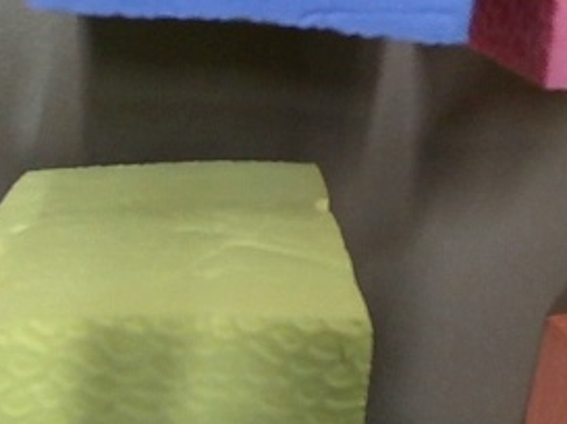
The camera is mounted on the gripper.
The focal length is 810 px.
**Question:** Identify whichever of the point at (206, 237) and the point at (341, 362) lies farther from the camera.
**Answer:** point at (206, 237)

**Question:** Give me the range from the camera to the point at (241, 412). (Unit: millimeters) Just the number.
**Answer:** 107

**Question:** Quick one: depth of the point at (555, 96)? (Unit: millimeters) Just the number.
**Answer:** 176

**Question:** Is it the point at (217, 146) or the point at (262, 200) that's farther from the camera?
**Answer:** point at (217, 146)

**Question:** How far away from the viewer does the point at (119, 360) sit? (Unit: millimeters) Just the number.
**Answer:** 103

